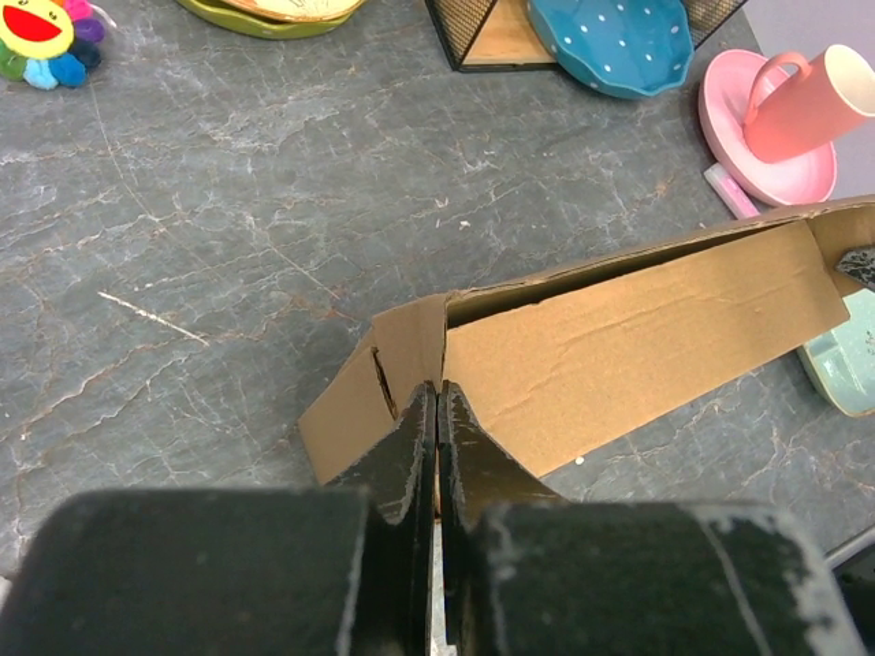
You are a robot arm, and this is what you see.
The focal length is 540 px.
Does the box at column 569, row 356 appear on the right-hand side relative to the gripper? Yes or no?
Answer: Yes.
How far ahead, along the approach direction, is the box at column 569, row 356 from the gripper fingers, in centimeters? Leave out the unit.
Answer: 4.3
